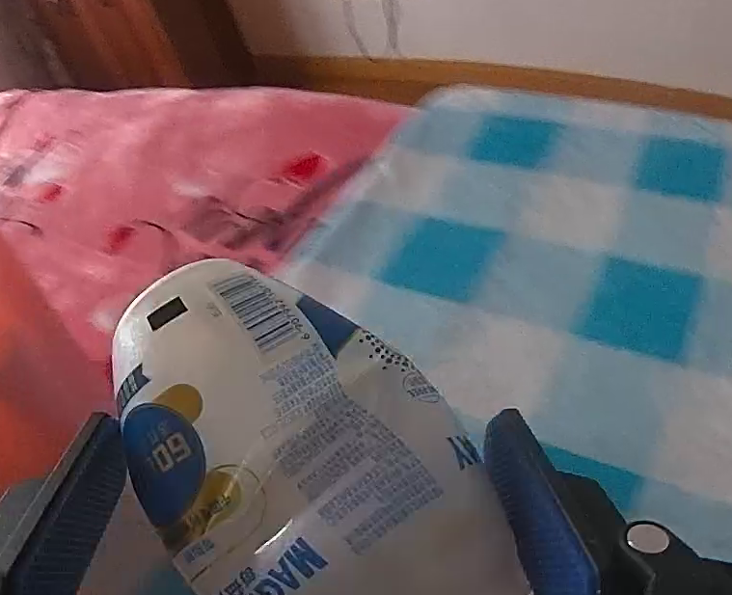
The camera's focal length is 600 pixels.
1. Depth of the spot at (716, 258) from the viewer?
Its depth is about 27.1 cm.
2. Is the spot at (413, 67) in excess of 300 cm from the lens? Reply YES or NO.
NO.
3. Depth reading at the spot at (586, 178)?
Approximately 33.8 cm.
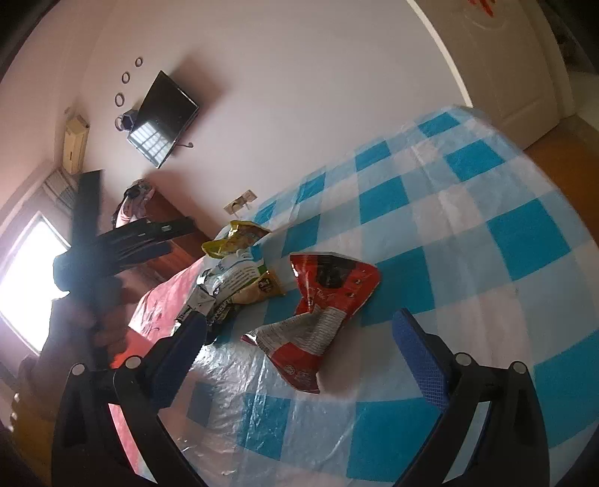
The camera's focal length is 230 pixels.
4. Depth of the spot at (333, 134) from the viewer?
Its depth is about 126.1 cm.
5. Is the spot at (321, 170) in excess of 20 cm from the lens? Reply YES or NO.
YES.
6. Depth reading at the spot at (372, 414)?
Approximately 11.2 cm.
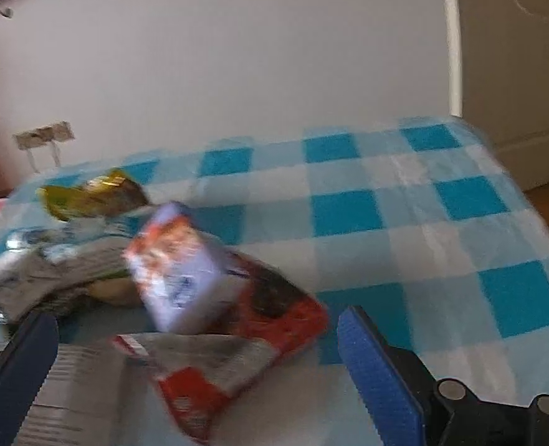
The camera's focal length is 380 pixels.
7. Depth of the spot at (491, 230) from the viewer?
Its depth is about 26.9 cm.
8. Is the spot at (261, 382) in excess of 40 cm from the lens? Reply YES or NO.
NO.
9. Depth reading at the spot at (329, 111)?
Approximately 143.6 cm.
